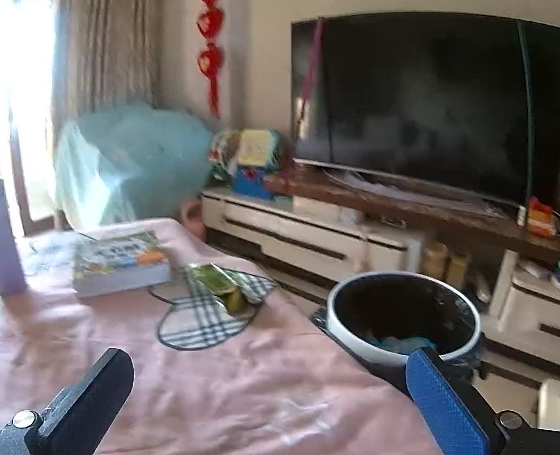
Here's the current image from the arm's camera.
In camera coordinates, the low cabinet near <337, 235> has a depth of 51.7 in.
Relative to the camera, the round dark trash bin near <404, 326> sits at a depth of 18.6 in.
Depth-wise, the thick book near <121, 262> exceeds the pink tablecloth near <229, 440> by 10.1 in.
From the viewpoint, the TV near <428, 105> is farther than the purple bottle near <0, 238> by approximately 29.5 in.
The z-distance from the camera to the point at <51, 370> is 11.2 in.
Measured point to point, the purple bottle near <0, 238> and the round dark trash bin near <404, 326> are 26.3 in apart.
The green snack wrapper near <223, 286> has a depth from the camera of 17.7 in.
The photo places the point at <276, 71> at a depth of 69.5 in.
